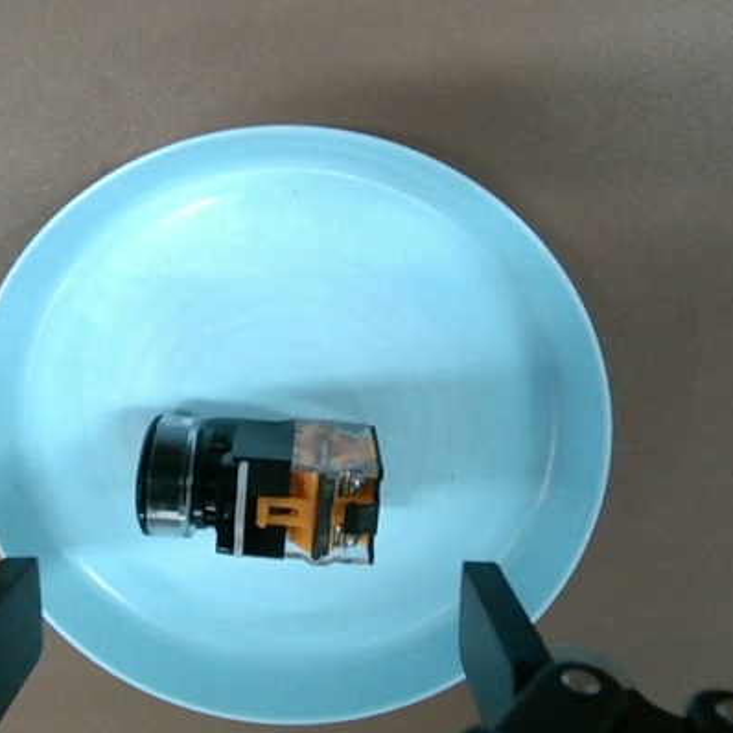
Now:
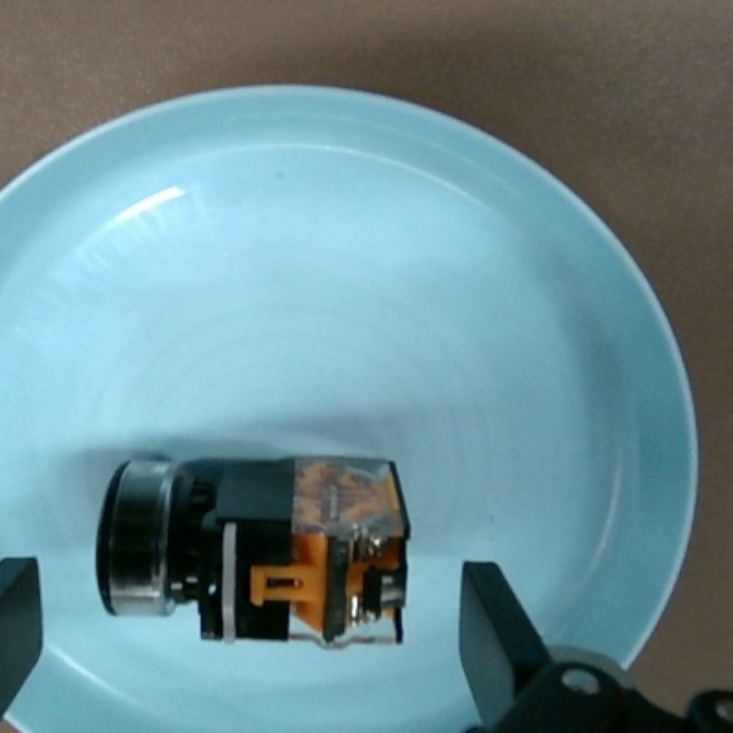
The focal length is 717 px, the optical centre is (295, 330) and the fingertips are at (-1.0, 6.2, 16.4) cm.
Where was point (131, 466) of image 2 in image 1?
[164, 419]
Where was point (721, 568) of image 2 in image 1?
[635, 529]
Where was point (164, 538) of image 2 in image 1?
[190, 474]
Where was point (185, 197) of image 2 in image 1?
[217, 206]
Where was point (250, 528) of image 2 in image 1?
[259, 466]
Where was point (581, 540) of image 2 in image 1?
[522, 497]
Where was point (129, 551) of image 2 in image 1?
[162, 483]
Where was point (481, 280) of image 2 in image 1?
[450, 284]
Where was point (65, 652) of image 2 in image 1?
[101, 573]
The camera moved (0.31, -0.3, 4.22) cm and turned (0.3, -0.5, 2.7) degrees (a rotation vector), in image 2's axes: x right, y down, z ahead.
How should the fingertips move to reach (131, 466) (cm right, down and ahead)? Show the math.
Match in image 1: (164, 419)
Lens distortion: small
With the camera's turn undone = (164, 419) rotated by (-0.3, 0.5, -2.7) degrees = (175, 429)
Disparity in x = 175 - 131 = 44 px
Pixels from centre = 175 - 295 = -120 px
Depth = (focal length * move right - pixels from centre * move ahead) / disparity = (717 * 0.31 - (-120) * 4.22) / 44 = (222.27 - (-506.4)) / 44 = 728.67 / 44 = 16.6 cm
Right of the camera = (x - centre x) * depth / focal length = (131 - 295) * 16.6 / 717 = -3.8 cm
Down from the camera = (y - centre y) * depth / focal length = (466 - 330) * 16.6 / 717 = 3.1 cm
Offset = (right, down, depth) - fingertips = (-3.8, 3.1, 16.6) - (-1.0, 6.2, 16.4) = (-2.8, -3.1, 0.2) cm
Would closing now pinch that exact spot? no
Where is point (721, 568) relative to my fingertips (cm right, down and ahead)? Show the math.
Match in image 1: (635, 529)
Lens distortion: small
With the camera's turn undone = (635, 529) rotated by (-0.3, 0.5, -2.7) degrees = (652, 517)
Disparity in x = 652 - 721 = -69 px
Pixels from centre = 652 - 295 = 357 px
Depth = (focal length * move right - pixels from centre * move ahead) / disparity = (717 * 0.31 - 357 * 4.22) / (-69) = (222.27 - 1506.54) / (-69) = -1284.27 / (-69) = 18.6 cm
Right of the camera ≈ 11.2 cm
Down from the camera ≈ 6.3 cm
Offset = (right, down, depth) - fingertips = (11.2, 6.3, 18.6) - (-1.0, 6.2, 16.4) = (12.2, 0.1, 2.2) cm
Would closing now pinch that exact spot? no
